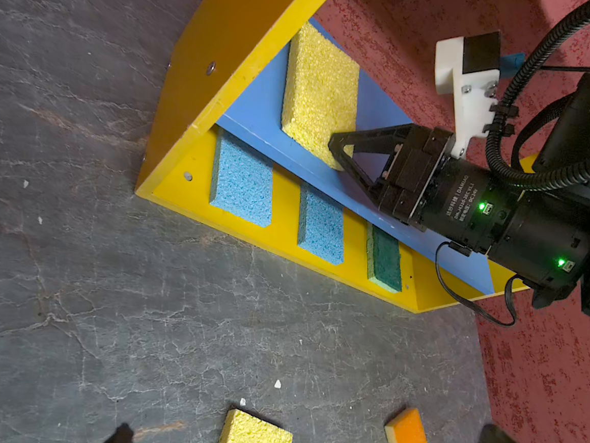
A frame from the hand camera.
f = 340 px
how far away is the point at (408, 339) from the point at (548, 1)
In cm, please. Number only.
52.2
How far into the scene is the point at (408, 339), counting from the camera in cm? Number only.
57.6
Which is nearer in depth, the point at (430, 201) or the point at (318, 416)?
point at (430, 201)
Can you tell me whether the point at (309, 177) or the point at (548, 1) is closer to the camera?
point at (309, 177)
